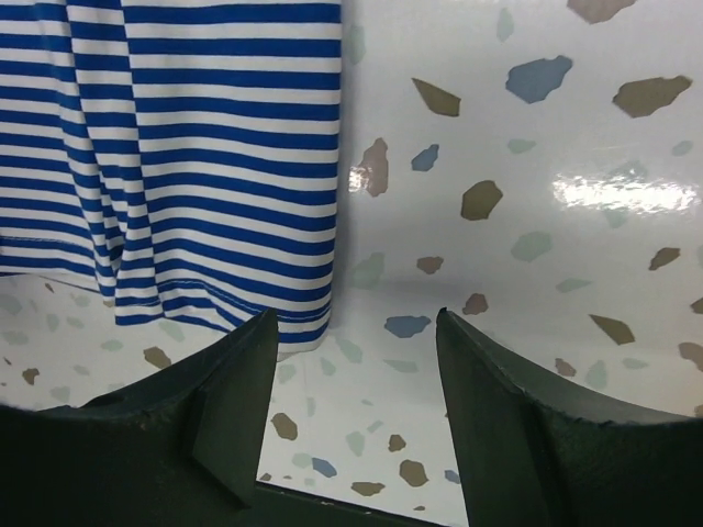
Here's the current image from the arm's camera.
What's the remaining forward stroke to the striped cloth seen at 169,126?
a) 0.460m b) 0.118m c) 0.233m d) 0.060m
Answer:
d
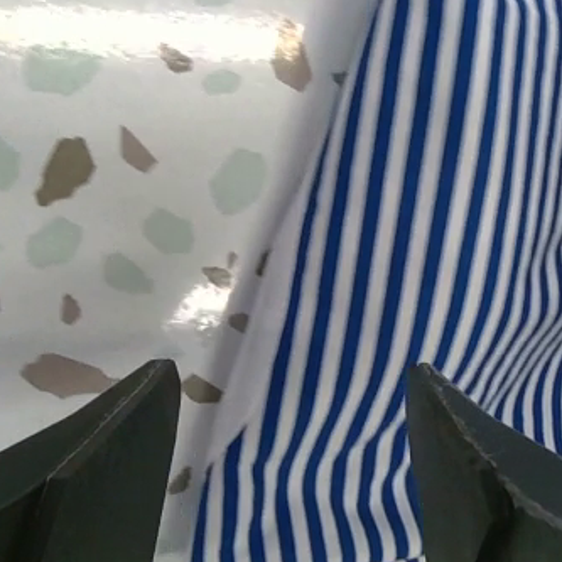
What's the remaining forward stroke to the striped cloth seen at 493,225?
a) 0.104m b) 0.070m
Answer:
b
